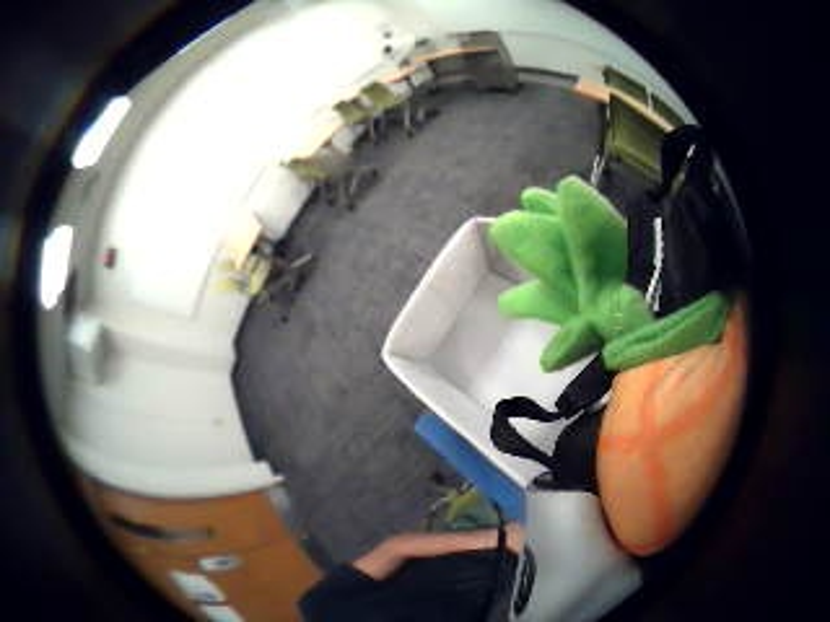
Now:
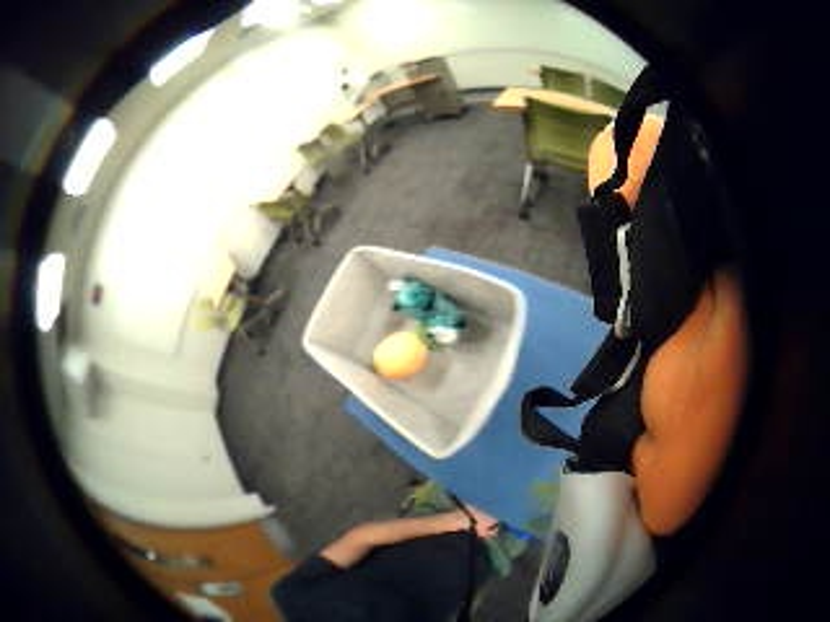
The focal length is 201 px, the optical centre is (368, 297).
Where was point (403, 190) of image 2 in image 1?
[451, 160]
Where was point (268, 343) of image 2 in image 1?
[291, 309]
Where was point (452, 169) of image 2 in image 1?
[508, 146]
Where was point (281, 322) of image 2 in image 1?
[306, 289]
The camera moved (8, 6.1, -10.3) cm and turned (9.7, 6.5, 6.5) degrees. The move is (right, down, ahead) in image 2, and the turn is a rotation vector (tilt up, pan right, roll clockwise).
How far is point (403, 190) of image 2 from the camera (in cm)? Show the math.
Match in image 1: (451, 160)
Lens distortion: too large to triangulate
Depth by eye: about 186.3 cm
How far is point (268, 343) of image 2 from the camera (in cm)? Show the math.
Match in image 1: (291, 309)
Lens distortion: too large to triangulate
Depth by eye: about 196.0 cm
